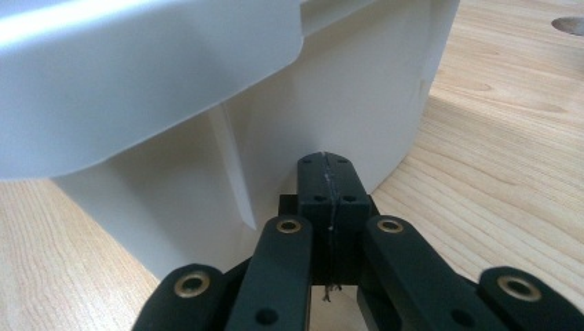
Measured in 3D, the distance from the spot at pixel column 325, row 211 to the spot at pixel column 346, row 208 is 0.005 metres.
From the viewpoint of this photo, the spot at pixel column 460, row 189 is 0.177 metres away.
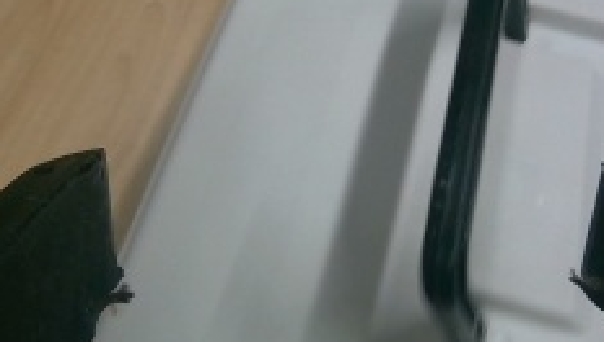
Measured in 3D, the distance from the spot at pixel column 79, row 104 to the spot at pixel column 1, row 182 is 0.059 metres.
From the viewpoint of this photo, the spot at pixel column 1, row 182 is 0.298 metres away.
